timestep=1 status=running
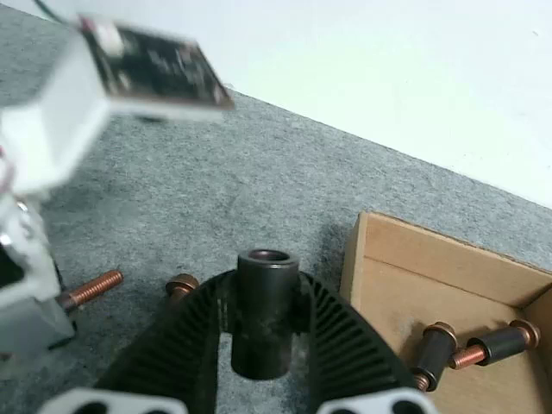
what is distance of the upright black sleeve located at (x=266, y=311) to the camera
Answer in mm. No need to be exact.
approx. 116mm
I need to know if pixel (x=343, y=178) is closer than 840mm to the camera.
yes
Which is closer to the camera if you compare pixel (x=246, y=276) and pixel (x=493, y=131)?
pixel (x=246, y=276)
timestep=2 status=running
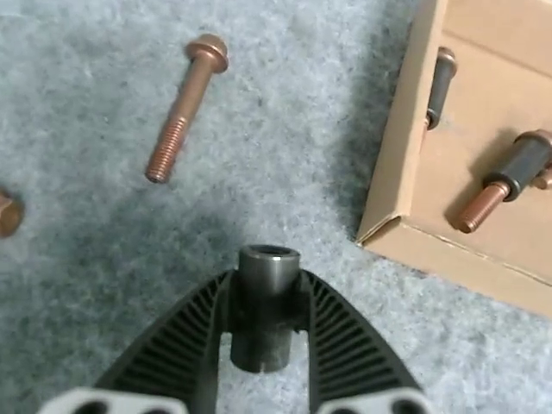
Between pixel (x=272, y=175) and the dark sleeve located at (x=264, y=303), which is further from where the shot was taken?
pixel (x=272, y=175)
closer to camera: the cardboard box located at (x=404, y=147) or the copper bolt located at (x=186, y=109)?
the cardboard box
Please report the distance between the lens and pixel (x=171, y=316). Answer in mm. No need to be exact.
approx. 97mm
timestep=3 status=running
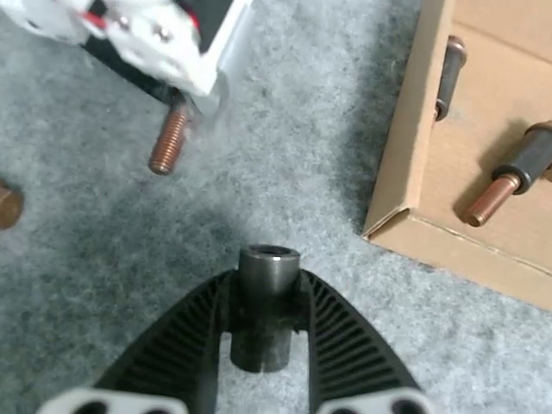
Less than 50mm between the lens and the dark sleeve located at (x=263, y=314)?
no
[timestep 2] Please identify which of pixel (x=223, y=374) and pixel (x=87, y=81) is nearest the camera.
pixel (x=223, y=374)
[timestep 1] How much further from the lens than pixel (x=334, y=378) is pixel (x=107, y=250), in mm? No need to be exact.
approx. 163mm
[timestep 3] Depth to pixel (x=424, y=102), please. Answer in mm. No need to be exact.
approx. 150mm
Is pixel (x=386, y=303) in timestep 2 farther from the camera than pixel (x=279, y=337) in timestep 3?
yes
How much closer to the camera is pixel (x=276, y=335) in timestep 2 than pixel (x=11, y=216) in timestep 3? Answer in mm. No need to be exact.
28mm
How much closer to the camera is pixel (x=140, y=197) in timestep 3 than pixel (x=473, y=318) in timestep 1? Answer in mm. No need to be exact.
120mm
